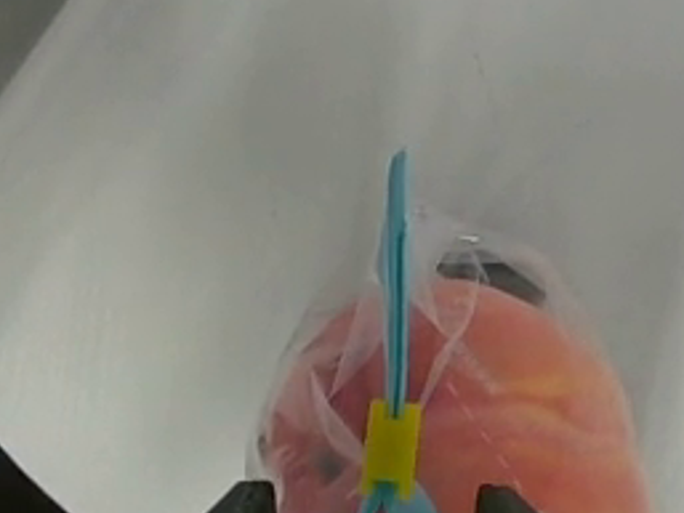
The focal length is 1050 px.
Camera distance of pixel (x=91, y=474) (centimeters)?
35.2cm
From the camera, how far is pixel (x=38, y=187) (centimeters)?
35.9cm
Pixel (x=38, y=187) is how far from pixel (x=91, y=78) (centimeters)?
4.1cm
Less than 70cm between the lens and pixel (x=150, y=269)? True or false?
true
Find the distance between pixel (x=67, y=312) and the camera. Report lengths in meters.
0.355m
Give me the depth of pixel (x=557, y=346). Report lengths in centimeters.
19.0cm
